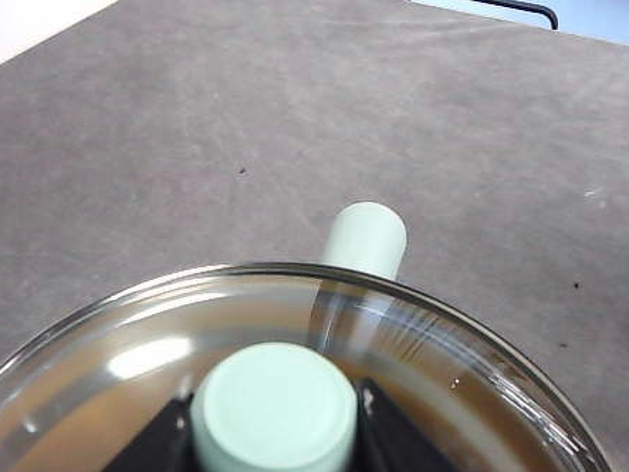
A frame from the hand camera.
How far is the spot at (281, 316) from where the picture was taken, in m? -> about 0.180m
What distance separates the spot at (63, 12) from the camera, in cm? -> about 66.1cm
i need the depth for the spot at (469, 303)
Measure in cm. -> about 39.5cm
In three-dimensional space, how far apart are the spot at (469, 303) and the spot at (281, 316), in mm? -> about 239mm
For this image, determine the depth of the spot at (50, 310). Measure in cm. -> about 37.4cm
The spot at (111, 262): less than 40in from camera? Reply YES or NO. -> YES
